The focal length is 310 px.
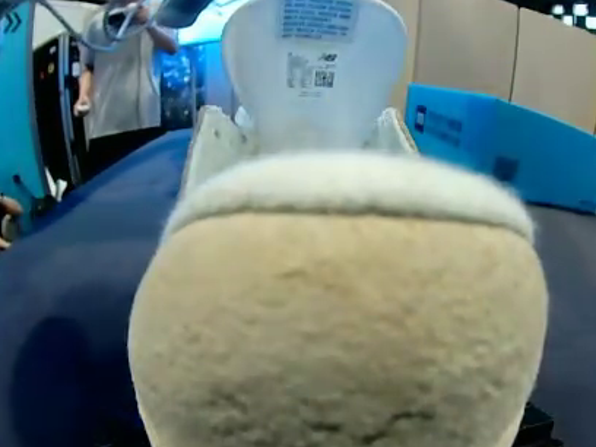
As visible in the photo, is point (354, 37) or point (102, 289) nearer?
point (354, 37)

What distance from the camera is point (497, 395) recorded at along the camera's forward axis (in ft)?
0.12

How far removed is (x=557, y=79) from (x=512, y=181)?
244.7cm

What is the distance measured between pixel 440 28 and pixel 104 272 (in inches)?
99.63

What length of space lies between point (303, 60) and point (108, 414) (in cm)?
18.7

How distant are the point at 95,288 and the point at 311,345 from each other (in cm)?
23.2

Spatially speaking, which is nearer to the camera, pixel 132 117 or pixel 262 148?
pixel 262 148

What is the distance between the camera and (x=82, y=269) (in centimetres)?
22.6

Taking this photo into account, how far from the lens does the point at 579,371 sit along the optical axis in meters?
0.11

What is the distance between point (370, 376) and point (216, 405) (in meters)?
0.02

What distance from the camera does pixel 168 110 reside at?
1.98 metres

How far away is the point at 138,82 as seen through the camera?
1175mm

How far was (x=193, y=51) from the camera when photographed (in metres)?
1.84

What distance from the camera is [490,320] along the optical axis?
0.04m

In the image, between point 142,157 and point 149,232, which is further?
point 142,157

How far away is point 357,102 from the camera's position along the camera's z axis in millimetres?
127

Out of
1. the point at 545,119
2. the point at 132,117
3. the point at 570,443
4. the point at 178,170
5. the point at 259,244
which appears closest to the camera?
the point at 259,244

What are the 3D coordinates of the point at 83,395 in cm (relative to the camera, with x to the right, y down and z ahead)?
(-12.1, 8.4, 11.8)

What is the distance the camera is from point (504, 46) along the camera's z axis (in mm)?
1733

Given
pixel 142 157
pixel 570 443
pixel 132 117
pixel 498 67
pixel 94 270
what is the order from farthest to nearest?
pixel 498 67
pixel 132 117
pixel 142 157
pixel 94 270
pixel 570 443

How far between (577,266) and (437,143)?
337 mm

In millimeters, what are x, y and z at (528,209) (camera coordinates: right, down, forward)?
(322, -34, 349)

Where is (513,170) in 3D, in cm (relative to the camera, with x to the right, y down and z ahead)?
(29.5, -8.9, 35.2)
